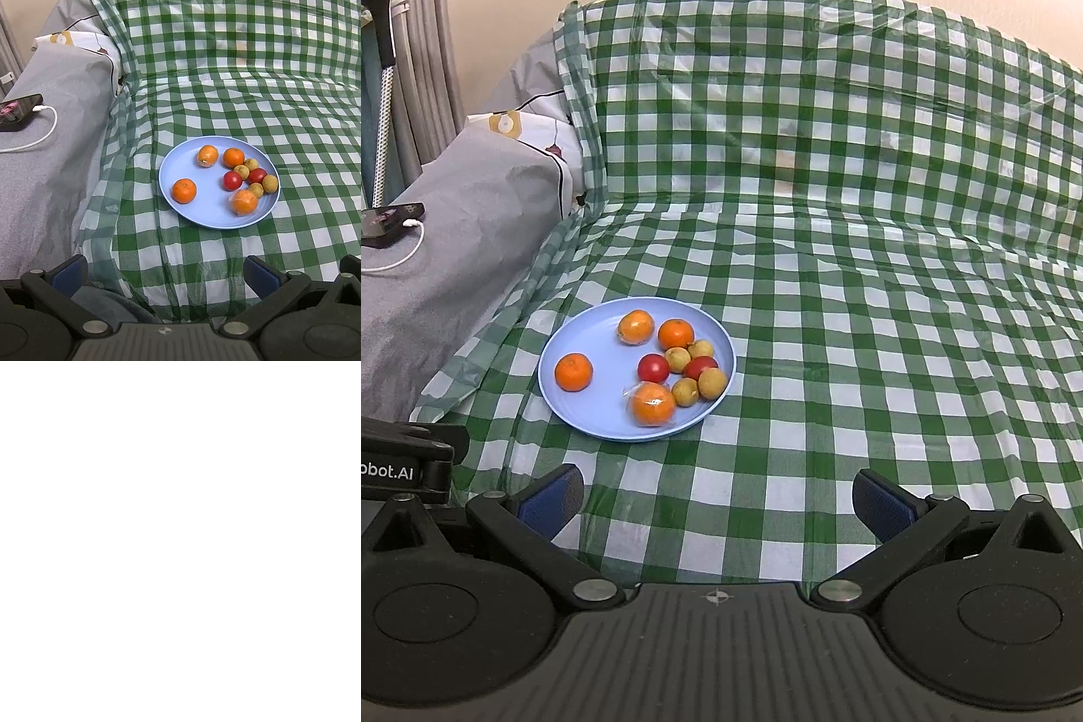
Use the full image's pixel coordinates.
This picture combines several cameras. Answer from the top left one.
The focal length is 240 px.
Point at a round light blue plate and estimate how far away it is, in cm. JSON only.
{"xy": [199, 210], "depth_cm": 35.7}
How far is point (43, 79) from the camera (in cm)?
36.2
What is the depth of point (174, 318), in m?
0.288
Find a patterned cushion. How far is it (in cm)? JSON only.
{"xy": [84, 40], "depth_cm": 50.7}
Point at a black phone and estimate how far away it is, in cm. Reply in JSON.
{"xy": [3, 115], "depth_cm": 28.4}
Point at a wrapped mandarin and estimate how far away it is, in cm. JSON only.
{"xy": [207, 155], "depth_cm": 39.3}
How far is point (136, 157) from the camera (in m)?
0.410
